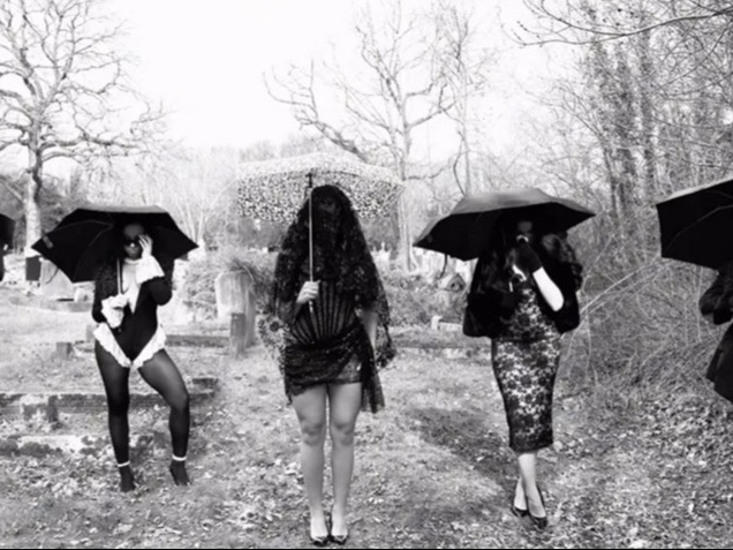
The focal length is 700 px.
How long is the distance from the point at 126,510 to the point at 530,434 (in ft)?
8.31

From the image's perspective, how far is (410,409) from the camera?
693 centimetres

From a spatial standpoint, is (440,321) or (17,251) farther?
(17,251)

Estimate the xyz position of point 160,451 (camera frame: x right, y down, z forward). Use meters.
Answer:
(-1.60, 1.37, 5.48)

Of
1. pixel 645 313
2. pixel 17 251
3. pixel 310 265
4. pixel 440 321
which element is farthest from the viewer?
pixel 17 251

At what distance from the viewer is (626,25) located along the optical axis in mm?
5417

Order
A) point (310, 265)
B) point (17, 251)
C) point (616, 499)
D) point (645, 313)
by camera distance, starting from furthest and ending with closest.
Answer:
point (17, 251) → point (645, 313) → point (616, 499) → point (310, 265)

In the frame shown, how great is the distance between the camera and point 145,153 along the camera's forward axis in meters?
28.2

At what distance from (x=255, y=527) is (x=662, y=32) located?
6058 millimetres

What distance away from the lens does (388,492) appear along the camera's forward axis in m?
4.59

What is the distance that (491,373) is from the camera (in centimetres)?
913

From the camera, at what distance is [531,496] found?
394cm

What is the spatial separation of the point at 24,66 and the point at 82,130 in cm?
294

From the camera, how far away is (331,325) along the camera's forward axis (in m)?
3.72

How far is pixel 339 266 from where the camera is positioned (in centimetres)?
376

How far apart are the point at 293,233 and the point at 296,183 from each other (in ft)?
13.1

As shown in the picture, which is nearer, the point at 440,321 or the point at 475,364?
the point at 475,364

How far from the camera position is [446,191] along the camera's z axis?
69.4ft

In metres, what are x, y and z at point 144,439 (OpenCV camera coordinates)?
(-1.71, 1.27, 5.44)

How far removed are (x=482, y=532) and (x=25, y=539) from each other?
2559 mm

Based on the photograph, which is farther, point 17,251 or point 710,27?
point 17,251

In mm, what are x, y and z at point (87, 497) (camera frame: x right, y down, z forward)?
(-1846, 1472, 4685)

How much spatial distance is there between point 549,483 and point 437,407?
7.57 ft
